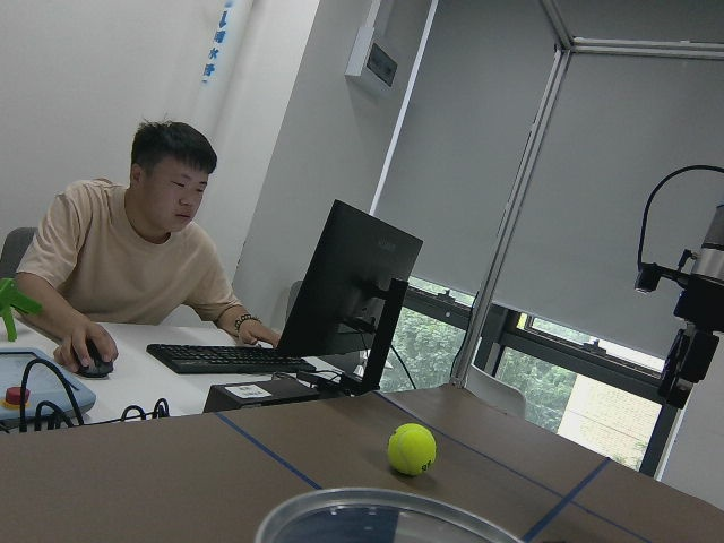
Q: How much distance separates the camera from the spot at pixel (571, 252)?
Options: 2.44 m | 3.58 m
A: 2.44 m
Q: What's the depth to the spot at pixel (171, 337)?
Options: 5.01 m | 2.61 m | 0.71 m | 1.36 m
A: 1.36 m
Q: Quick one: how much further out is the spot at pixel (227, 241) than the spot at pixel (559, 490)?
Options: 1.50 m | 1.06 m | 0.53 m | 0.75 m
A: 1.50 m
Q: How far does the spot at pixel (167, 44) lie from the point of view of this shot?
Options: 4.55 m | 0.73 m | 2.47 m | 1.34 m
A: 2.47 m
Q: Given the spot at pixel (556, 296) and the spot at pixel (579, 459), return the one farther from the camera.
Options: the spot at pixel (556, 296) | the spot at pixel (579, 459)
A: the spot at pixel (556, 296)
